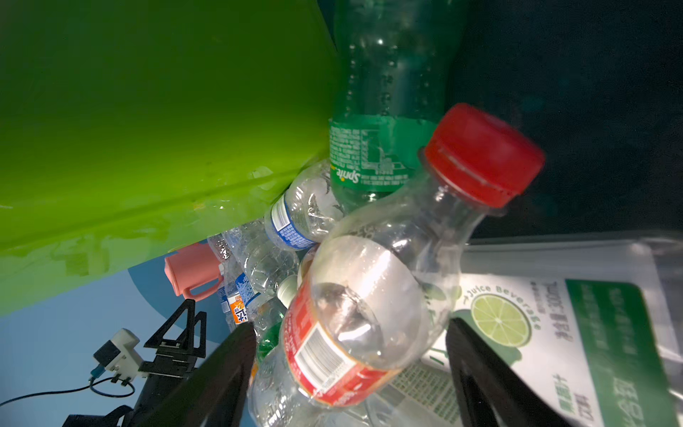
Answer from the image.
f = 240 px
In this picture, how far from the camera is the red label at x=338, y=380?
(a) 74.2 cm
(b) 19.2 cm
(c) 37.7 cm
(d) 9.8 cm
d

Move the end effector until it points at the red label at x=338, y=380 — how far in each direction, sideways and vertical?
0.1 cm left, 1.8 cm down.

